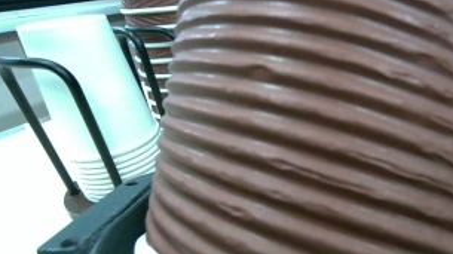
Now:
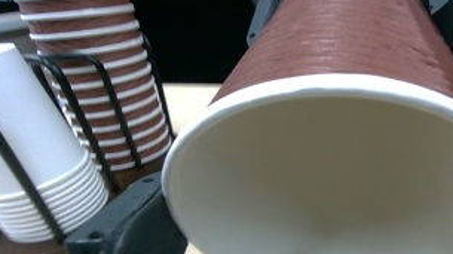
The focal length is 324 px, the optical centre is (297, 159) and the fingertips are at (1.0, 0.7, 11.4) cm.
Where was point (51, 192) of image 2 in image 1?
[122, 158]
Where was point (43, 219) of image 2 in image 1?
[113, 183]
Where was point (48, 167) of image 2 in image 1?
[122, 135]
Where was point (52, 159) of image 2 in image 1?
[127, 128]
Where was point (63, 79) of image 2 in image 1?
[143, 52]
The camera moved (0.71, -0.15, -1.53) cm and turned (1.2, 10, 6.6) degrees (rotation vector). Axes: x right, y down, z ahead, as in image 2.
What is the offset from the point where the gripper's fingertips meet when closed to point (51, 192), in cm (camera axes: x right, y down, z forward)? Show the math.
Match in image 1: (122, 158)
Lens distortion: small
Corrected for the turn = (122, 158) rotated by (-1.2, -10, -6.6) degrees = (42, 191)
Shift in x = 42 - 51 = -9 px, too small to triangulate
Depth ~ 23.0 cm
Right of the camera ~ -17.7 cm
Down from the camera ~ 2.4 cm
Offset = (right, down, depth) - fingertips = (-17.7, 2.4, 23.0) - (1.0, 0.7, 11.4) = (-18.7, 1.7, 11.6) cm
Between the fingers? no
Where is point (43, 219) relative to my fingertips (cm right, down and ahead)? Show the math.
Match in image 1: (113, 183)
Lens distortion: small
Corrected for the turn = (113, 183) rotated by (-1.2, -10, -6.6) degrees = (34, 221)
Shift in x = 34 - 43 = -9 px, too small to triangulate
Depth ~ 22.7 cm
Right of the camera ~ -18.0 cm
Down from the camera ~ 4.3 cm
Offset = (right, down, depth) - fingertips = (-18.0, 4.3, 22.7) - (1.0, 0.7, 11.4) = (-19.0, 3.6, 11.3) cm
Between the fingers? no
